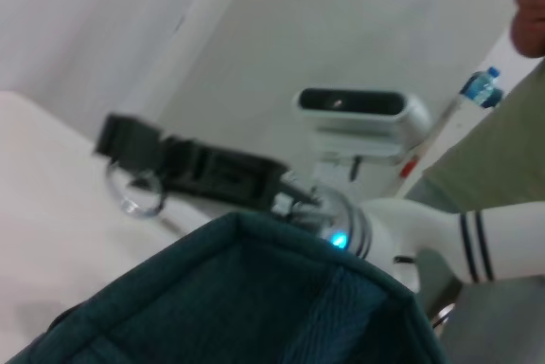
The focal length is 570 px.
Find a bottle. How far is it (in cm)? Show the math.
Position in the image: (480, 89)
Edges: (471, 100), (498, 70)
Apparent size = √((498 - 471)² + (100 - 70)²) = 40 px
Real size ≈ 10.1 cm
Depth = focal length × real size / apparent size = 570 × 10.1 / 40 = 143.9 cm
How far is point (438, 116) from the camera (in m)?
1.445
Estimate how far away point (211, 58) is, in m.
1.353
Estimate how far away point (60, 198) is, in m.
0.573
